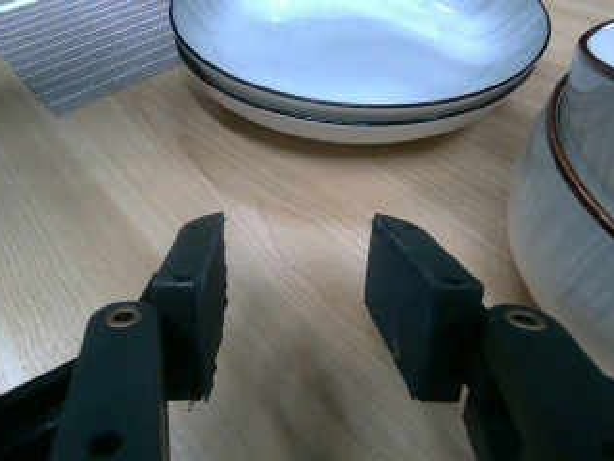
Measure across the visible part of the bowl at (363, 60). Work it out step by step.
True size ≈ 13.9 cm
Opposite edges: (196, 60), (536, 60)
Size in pixels = 536 - 196 = 340 px
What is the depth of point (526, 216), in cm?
11.0
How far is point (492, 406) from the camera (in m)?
0.066
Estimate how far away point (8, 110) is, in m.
0.225
